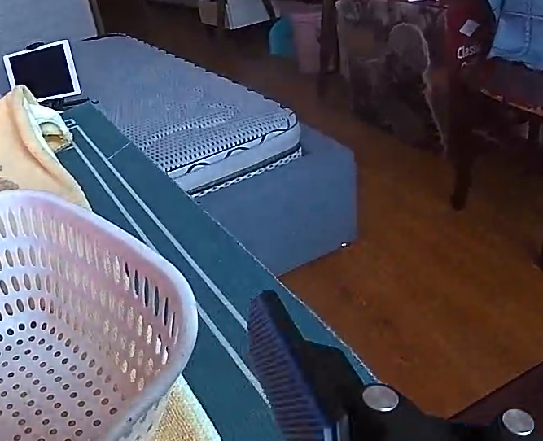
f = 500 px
**Question:** in the picture how much farther away the spot at (475, 198) is than the basket at pixel (37, 277)
1: 0.70 m
2: 1.26 m
**Answer:** 2

**Question:** the spot at (309, 195) or the spot at (137, 17) nearer to camera
1: the spot at (309, 195)
2: the spot at (137, 17)
**Answer:** 1

**Question:** Which is farther from the spot the photo was taken from, the spot at (391, 241) or the spot at (300, 430)?
1: the spot at (391, 241)
2: the spot at (300, 430)
**Answer:** 1

**Question:** which one closer to camera, the spot at (4, 9) or the spot at (233, 411)?
1: the spot at (4, 9)
2: the spot at (233, 411)
**Answer:** 2

**Question:** What distance is there between the basket at pixel (37, 277) and the spot at (4, 9)?
1: 3.64 m
2: 6.74 m
**Answer:** 1

